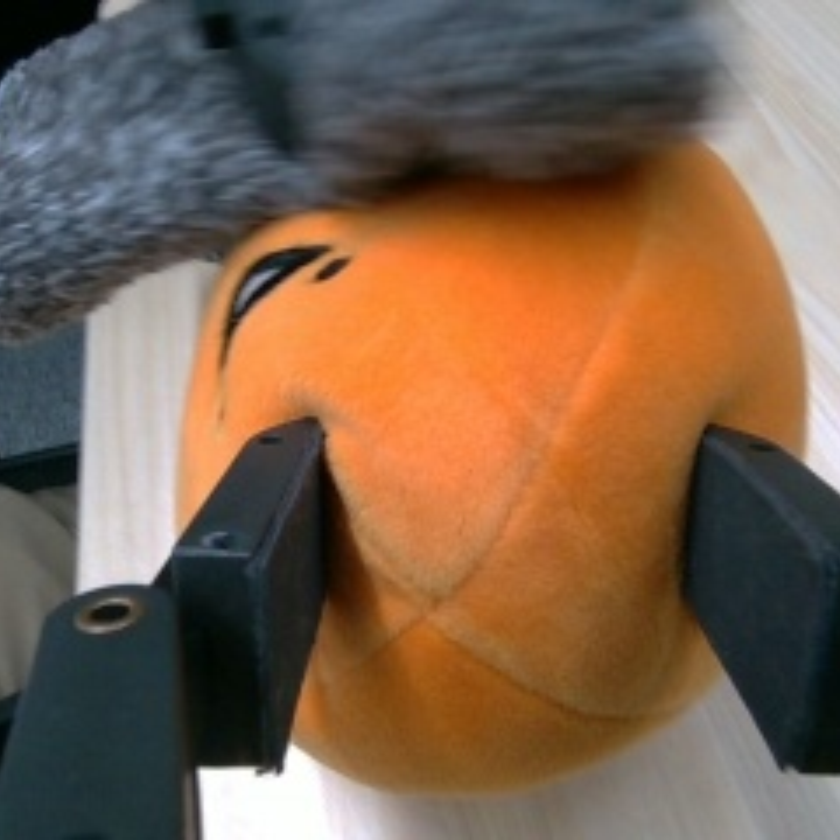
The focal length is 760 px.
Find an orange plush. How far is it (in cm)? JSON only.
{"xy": [516, 330], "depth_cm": 10.1}
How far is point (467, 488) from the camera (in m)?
0.083
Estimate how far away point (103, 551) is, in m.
0.204
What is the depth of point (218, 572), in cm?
6.7
